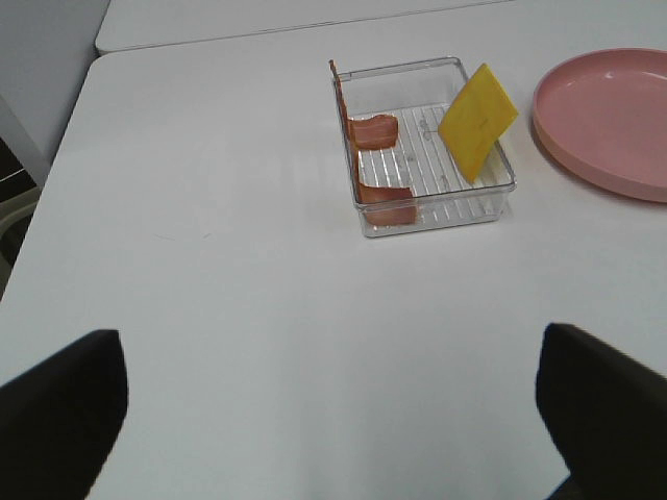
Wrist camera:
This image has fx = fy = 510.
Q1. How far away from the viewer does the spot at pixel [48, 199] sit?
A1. approximately 0.524 m

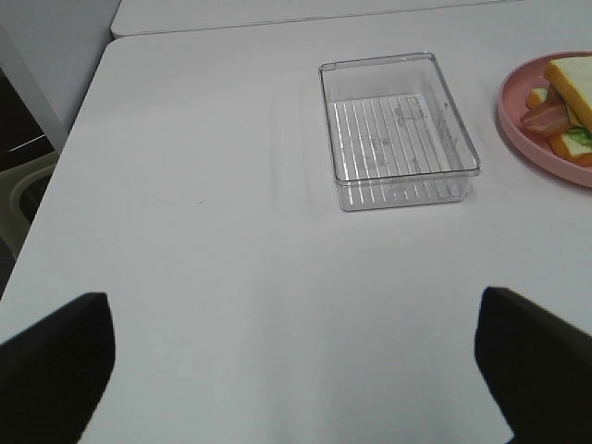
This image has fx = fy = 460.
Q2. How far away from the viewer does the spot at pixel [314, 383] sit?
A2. approximately 0.348 m

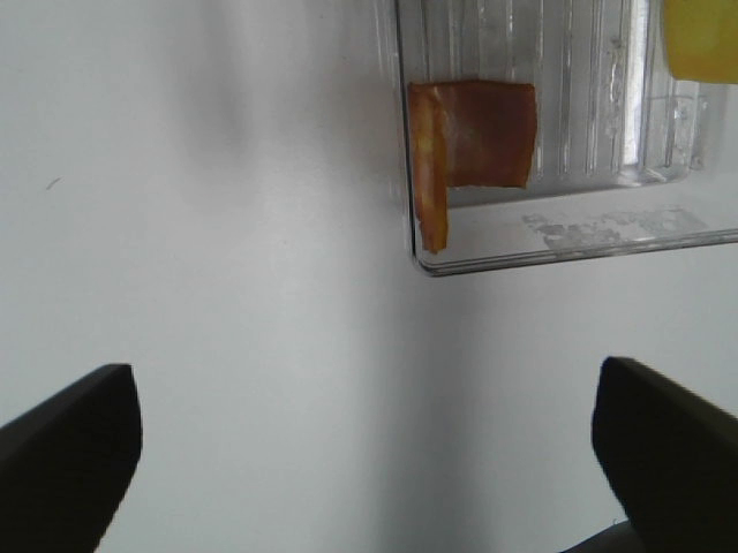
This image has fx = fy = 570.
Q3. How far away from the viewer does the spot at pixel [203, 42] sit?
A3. approximately 0.216 m

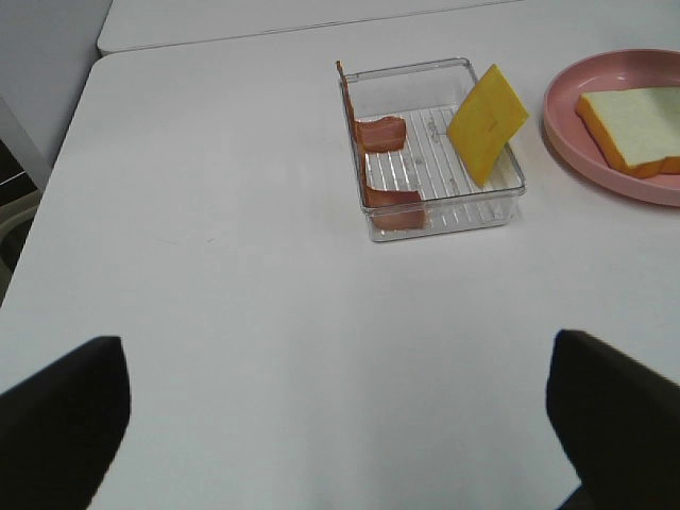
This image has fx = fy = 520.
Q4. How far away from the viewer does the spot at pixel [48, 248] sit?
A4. approximately 0.485 m

